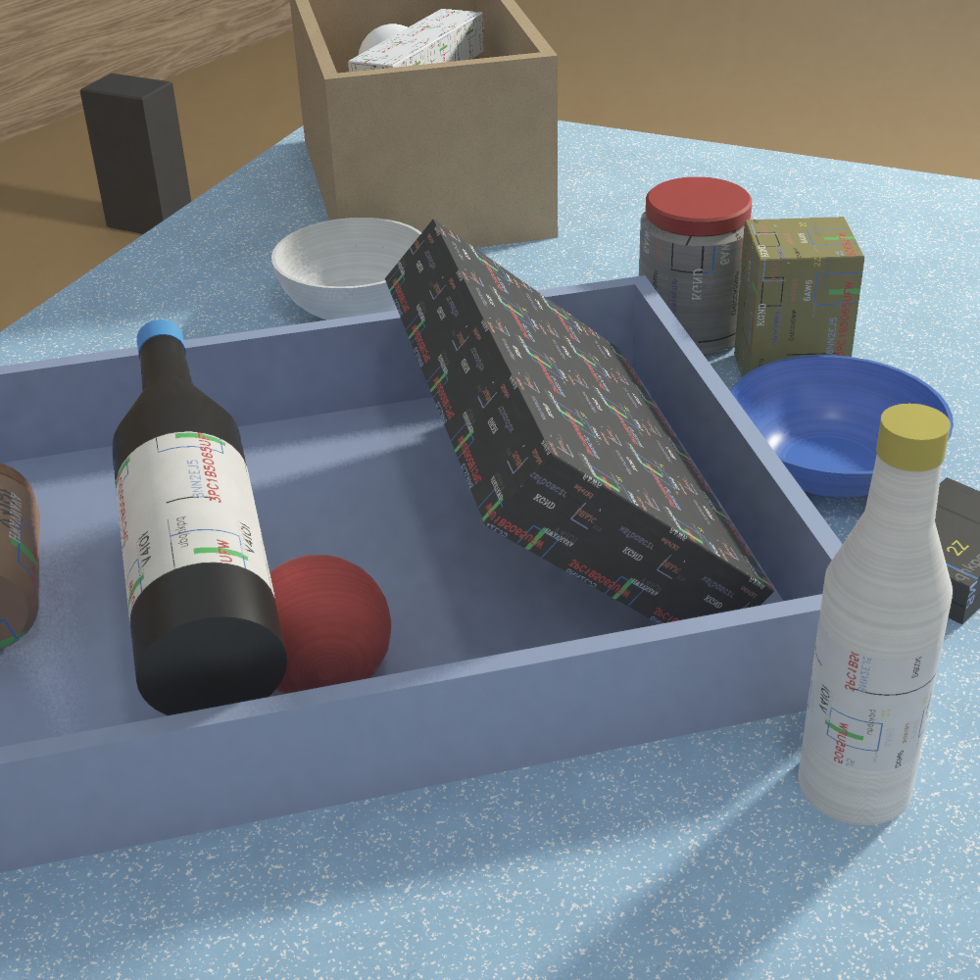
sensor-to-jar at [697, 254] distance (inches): 43.1
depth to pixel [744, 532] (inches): 37.4
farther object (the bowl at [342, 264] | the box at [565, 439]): bowl
